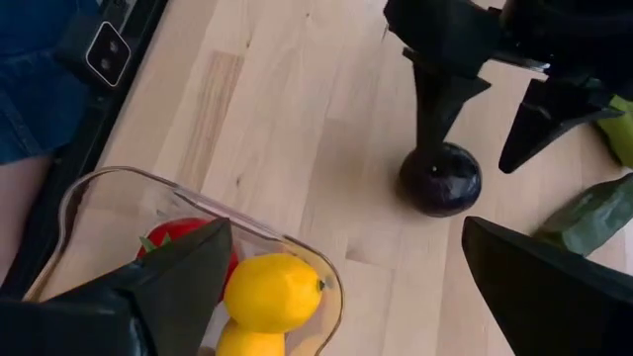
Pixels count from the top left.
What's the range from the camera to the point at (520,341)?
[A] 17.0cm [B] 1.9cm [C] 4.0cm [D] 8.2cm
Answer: D
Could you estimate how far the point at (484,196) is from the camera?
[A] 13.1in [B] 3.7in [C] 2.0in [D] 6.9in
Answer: A
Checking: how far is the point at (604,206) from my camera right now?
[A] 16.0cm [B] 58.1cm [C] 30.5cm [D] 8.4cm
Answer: C
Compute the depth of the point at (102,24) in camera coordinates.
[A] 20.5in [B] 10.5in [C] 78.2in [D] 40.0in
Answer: B
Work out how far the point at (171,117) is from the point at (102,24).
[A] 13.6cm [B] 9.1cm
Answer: B
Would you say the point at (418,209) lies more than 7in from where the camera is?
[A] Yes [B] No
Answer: A
